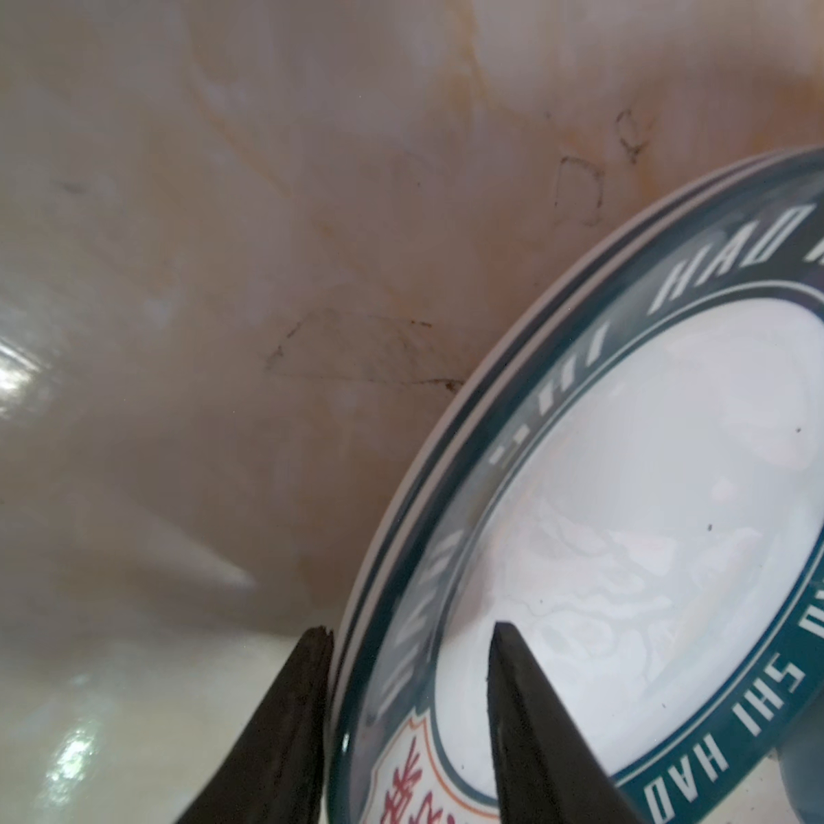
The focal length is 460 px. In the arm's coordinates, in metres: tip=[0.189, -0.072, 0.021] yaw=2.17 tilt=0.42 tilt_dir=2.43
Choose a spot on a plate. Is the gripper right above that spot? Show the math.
Plate: at (677, 465)
Going straight down, the gripper lands at: (401, 660)
Offset right in the image ~ 0.078 m
Offset up in the image ~ 0.023 m
Image right, in the arm's axes = (cos(yaw), sin(yaw)) = (cos(2.17), sin(2.17)) = (-0.564, 0.826)
Image up, in the arm's axes = (-sin(yaw), cos(yaw)) = (-0.826, -0.564)
Move = offset right * image right + offset up * image up = 0.078 * (-0.564, 0.826) + 0.023 * (-0.826, -0.564) = (-0.063, 0.051) m
New position = tip + move = (0.189, -0.072) + (-0.063, 0.051) = (0.126, -0.021) m
Length of the move = sqrt((-0.063)**2 + 0.051**2) = 0.081 m
Lined up (within 0.02 m)? 0.081 >= 0.02, so no
